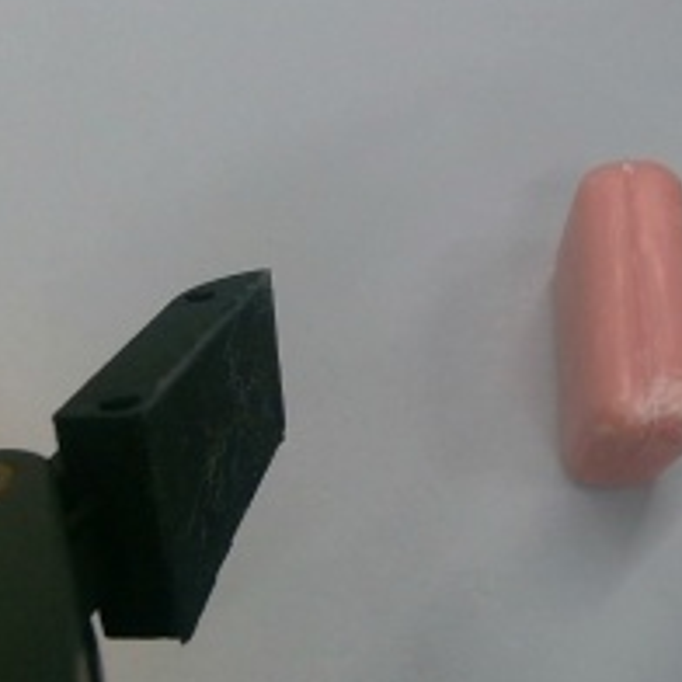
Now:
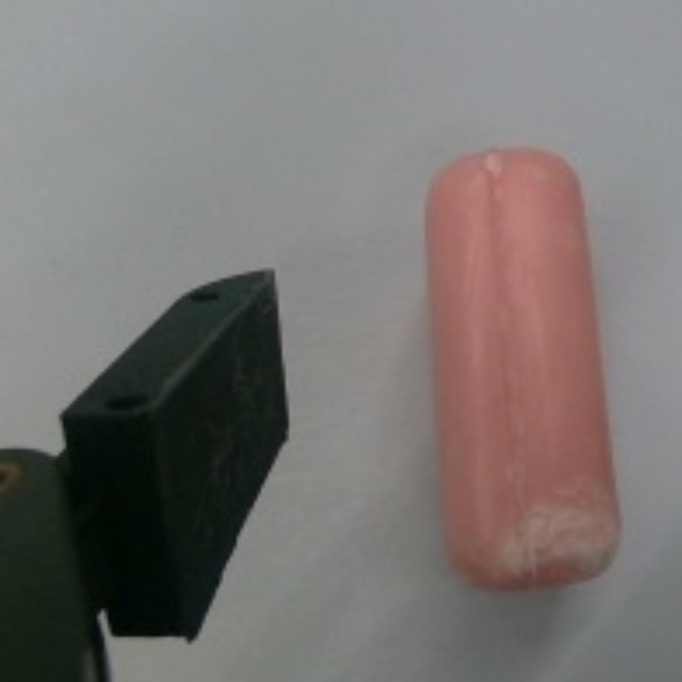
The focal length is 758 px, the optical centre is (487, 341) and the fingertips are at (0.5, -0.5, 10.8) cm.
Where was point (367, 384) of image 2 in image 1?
[500, 345]
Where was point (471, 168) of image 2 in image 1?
[612, 169]
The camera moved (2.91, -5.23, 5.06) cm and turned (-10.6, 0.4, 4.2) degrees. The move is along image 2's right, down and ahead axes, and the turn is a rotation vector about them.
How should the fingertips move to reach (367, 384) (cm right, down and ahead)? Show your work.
In image 1: (500, 345)
Lens distortion: small
Without the rotation = (500, 345) rotated by (10.6, -0.4, -4.2) degrees = (490, 203)
Shift in y = 203 - 384 = -181 px
Pixels from centre = 203 - 341 = -138 px
Depth = (focal length × move down - pixels from centre × move ahead) / shift = (758 × (-5.23) - (-138) × 5.06) / (-181) = (-3964.34 - (-698.28)) / (-181) = -3266.06 / (-181) = 18.0 cm
Right of the camera = (x - centre x) × depth / focal length = (367 - 487) × 18.0 / 758 = -2.8 cm
Down from the camera = (y - centre y) × depth / focal length = (384 - 341) × 18.0 / 758 = 1.0 cm
From the fingertips = (right, down, depth) - fingertips = (-2.8, 1.0, 18.0) - (0.5, -0.5, 10.8) = (-3.3, 1.5, 7.2) cm
Would the fingertips close on that exact spot? no
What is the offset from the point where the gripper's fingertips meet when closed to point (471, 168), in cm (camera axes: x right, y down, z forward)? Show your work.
In image 1: (612, 169)
Lens distortion: small
Without the rotation = (612, 169) rotated by (10.6, -0.4, -4.2) degrees = (595, 4)
Shift in y = 4 - 168 = -164 px
Pixels from centre = 4 - 341 = -337 px
Depth = (focal length × move down - pixels from centre × move ahead) / shift = (758 × (-5.23) - (-337) × 5.06) / (-164) = (-3964.34 - (-1705.22)) / (-164) = -2259.12 / (-164) = 13.8 cm
Right of the camera = (x - centre x) × depth / focal length = (471 - 487) × 13.8 / 758 = -0.3 cm
Down from the camera = (y - centre y) × depth / focal length = (168 - 341) × 13.8 / 758 = -3.1 cm
From the fingertips = (right, down, depth) - fingertips = (-0.3, -3.1, 13.8) - (0.5, -0.5, 10.8) = (-0.8, -2.6, 3.0) cm
Would the fingertips close on that exact spot? no
